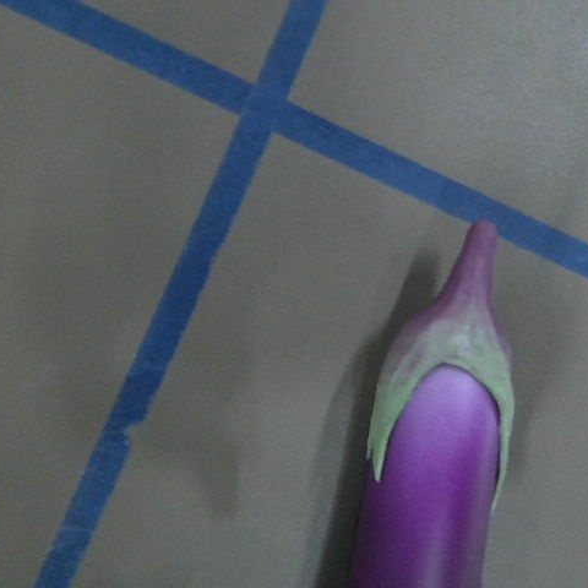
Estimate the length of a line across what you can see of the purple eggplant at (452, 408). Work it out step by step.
Actual size ≈ 3.6 cm
Edge pixels: (375, 398), (511, 417)
Size in pixels = √((511 - 375)² + (417 - 398)²) = 137 px
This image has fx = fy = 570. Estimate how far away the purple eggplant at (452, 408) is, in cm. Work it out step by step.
Distance from the camera = focal length × actual size / size in pixels = 570 × 3.6 / 137 = 15.0 cm
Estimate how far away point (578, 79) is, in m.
0.18
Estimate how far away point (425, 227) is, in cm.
17.7
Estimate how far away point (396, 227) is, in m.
0.17
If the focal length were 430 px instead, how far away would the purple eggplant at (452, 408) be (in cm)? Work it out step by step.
Distance from the camera = focal length × actual size / size in pixels = 430 × 3.6 / 137 = 11.3 cm
